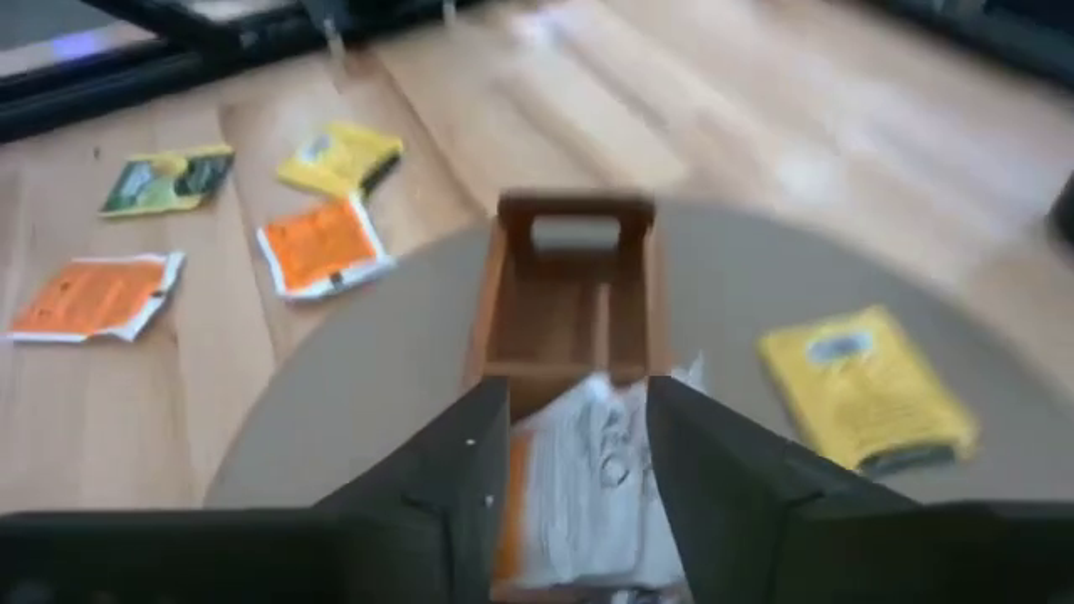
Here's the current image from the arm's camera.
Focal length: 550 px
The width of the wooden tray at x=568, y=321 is 0.074 metres.
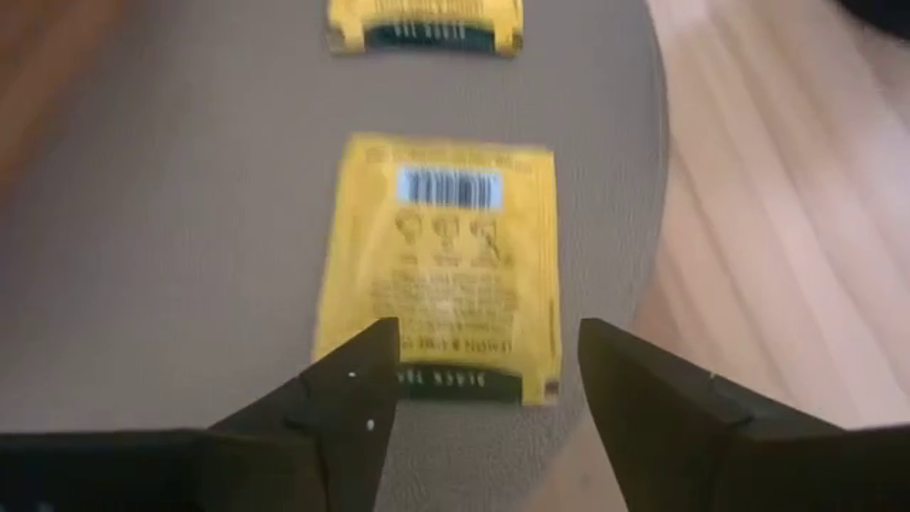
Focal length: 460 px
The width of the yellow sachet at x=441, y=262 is 0.066 metres.
